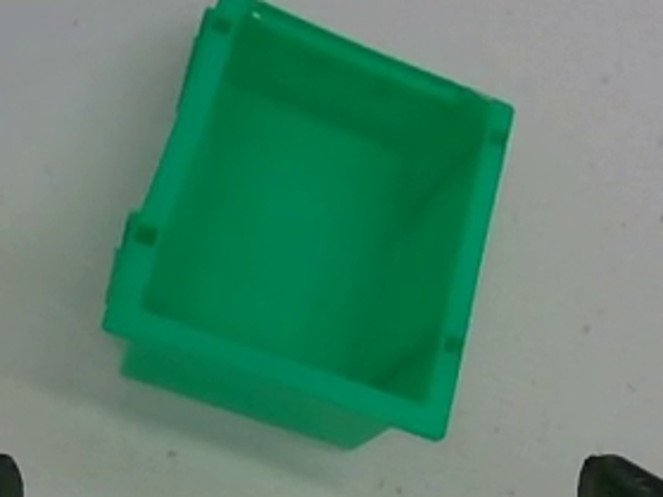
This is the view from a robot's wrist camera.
* **camera range to the spot at pixel (x=488, y=36):** 504 millimeters
* **camera range to the spot at pixel (x=602, y=269):** 463 millimeters
* **camera range to the spot at pixel (x=481, y=29):** 505 millimeters
* **camera range to the spot at pixel (x=607, y=241):** 471 millimeters
* **camera range to the spot at pixel (x=160, y=103):** 432 millimeters
